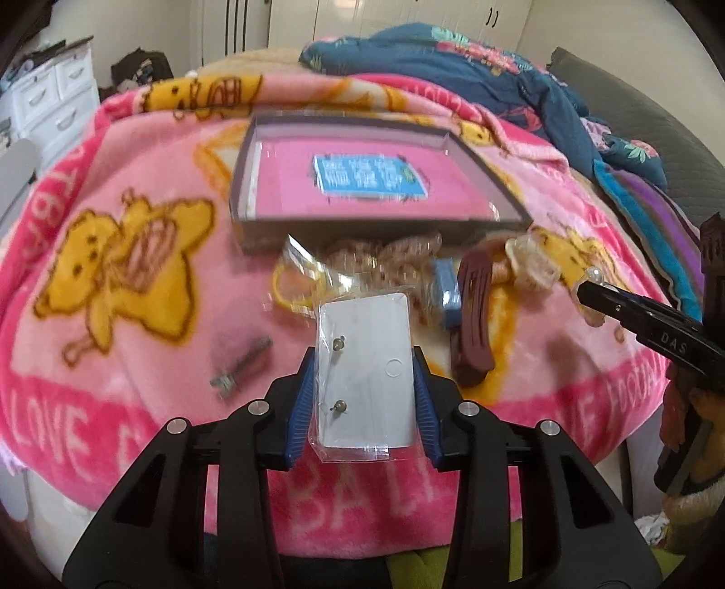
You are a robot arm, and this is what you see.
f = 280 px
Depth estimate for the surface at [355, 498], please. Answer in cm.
12.8cm
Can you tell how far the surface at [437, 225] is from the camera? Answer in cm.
22.9cm
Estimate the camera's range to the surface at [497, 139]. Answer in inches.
18.9in
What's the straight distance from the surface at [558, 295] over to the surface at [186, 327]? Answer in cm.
35.2cm
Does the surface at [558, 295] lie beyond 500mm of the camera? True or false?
false
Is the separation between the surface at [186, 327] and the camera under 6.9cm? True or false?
false
